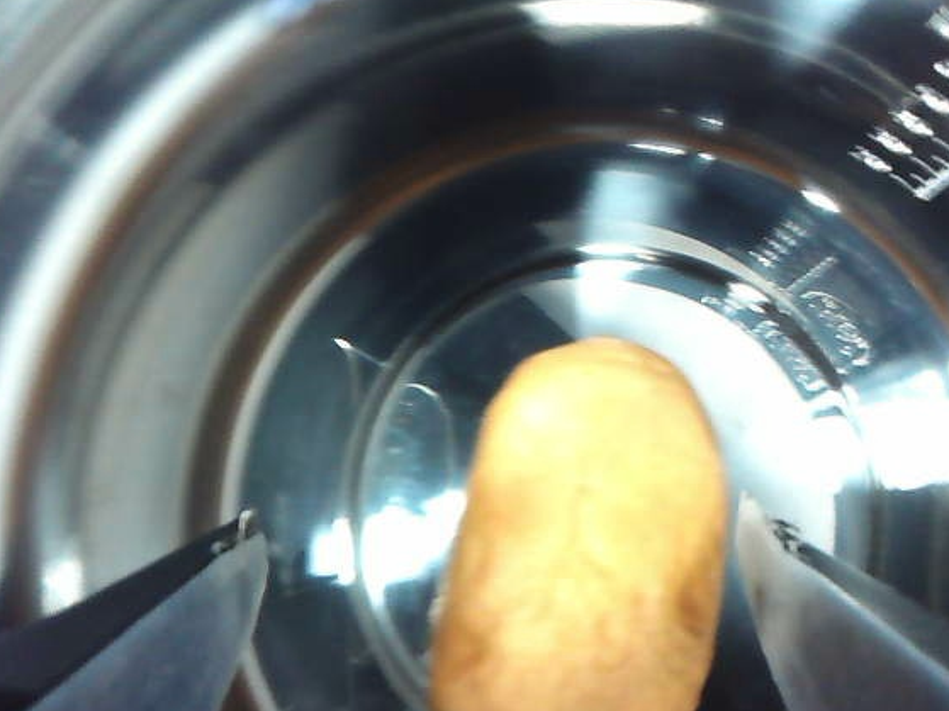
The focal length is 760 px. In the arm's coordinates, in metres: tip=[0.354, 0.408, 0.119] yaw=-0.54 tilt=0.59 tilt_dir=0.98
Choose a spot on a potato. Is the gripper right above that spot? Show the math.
Potato: pixel (579, 550)
Where the gripper would land: (507, 533)
Gap right in the image ≈ 0.012 m
Gap up in the image ≈ -0.002 m
Image right, in the arm's axes = (cos(yaw), sin(yaw)) = (cos(-0.54), sin(-0.54)) = (0.858, -0.514)
Image up, in the arm's axes = (-sin(yaw), cos(yaw)) = (0.514, 0.858)
Move = gap right × image right + gap up × image up = 0.012 × (0.858, -0.514) + (-0.002) × (0.514, 0.858) = (0.009, -0.008) m
Goal = tip + move = (0.354, 0.408) + (0.009, -0.008) = (0.363, 0.400) m
Distance to move = √(0.009² + (-0.008)²) = 0.012 m
Lined up (within 0.02 m)? 0.012 < 0.02, so yes
